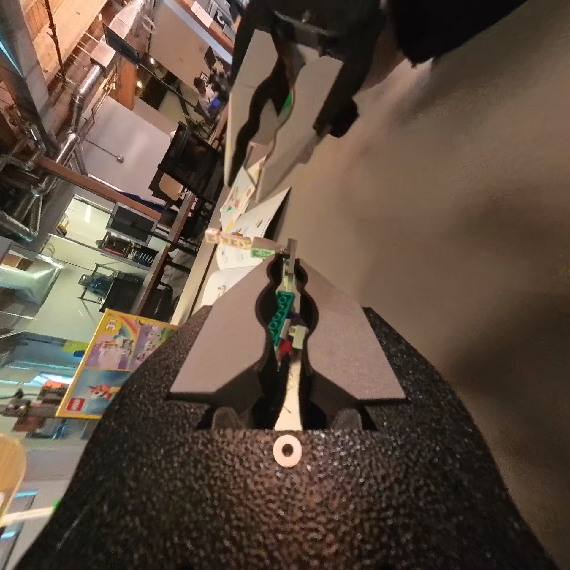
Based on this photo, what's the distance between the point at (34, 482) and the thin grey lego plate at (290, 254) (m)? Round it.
5.80 meters
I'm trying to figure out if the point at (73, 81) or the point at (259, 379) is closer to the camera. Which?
the point at (259, 379)
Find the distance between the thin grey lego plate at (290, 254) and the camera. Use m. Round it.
0.14 meters
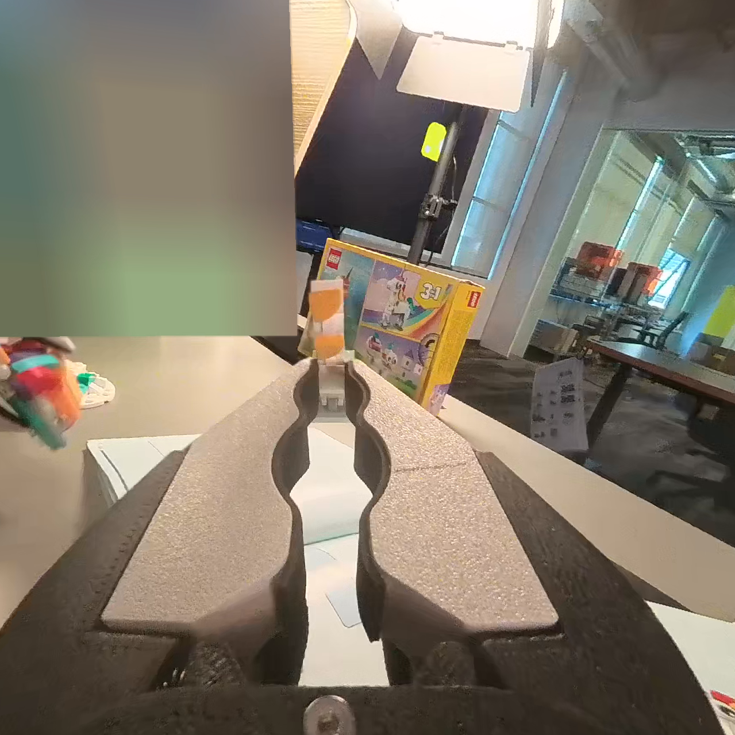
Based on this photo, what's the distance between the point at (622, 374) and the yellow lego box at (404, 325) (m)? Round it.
2.23 meters
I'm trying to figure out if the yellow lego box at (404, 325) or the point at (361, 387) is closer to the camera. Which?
the point at (361, 387)
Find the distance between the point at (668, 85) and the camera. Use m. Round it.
4.64 meters
